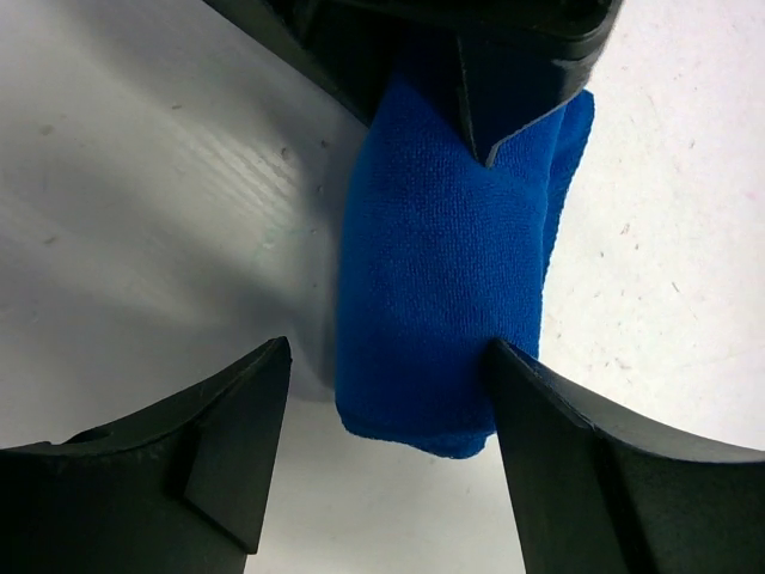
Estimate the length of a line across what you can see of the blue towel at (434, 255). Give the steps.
Real size ≈ 6.7 cm
Edges: (343, 234), (542, 281)
Size in pixels = sqrt((542 - 343)^2 + (281 - 234)^2) = 204 px
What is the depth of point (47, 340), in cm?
14.7
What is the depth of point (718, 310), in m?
0.309
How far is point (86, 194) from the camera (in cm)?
14.3
